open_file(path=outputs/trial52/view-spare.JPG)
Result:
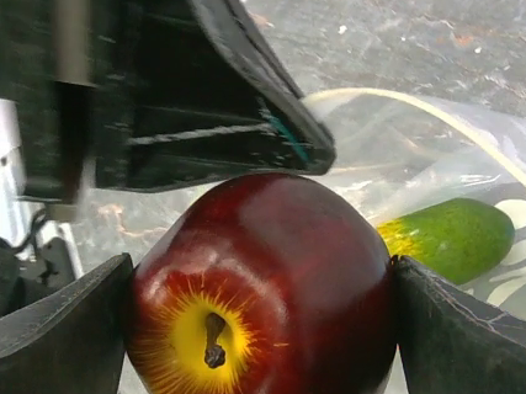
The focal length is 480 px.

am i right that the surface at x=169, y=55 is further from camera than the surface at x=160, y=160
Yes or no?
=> No
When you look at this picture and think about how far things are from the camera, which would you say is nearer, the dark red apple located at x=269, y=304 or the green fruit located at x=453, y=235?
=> The dark red apple
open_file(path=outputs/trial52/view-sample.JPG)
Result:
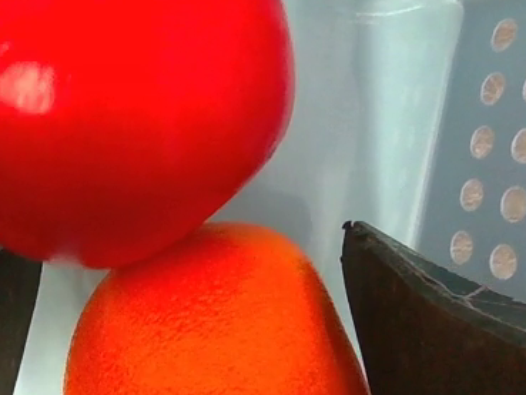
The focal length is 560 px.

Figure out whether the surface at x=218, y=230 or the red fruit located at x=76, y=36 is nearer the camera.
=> The red fruit located at x=76, y=36
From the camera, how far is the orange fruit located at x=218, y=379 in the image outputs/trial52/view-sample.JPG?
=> Approx. 3.7 in
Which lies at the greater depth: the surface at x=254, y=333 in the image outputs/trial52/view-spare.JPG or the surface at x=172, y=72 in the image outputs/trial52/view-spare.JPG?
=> The surface at x=172, y=72 in the image outputs/trial52/view-spare.JPG
